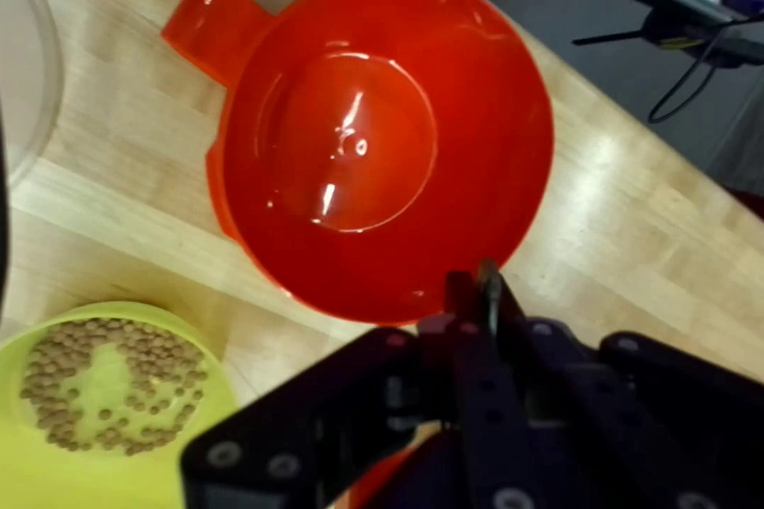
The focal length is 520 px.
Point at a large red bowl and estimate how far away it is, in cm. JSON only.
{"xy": [380, 158], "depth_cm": 28.0}
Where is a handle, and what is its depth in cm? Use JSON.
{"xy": [213, 30], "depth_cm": 17.8}
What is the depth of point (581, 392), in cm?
9.7
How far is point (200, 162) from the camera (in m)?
0.26
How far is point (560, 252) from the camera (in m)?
0.34
